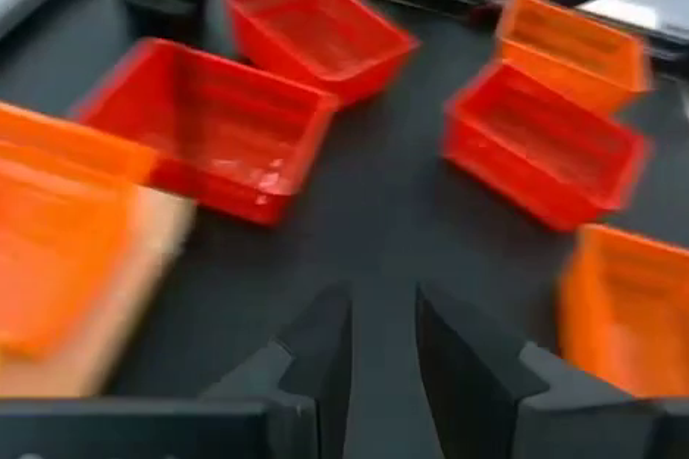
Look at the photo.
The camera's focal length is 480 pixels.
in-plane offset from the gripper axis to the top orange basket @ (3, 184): 0.217 metres left and 0.025 metres down
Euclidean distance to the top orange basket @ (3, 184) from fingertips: 0.283 metres
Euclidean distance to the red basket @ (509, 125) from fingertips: 0.423 metres
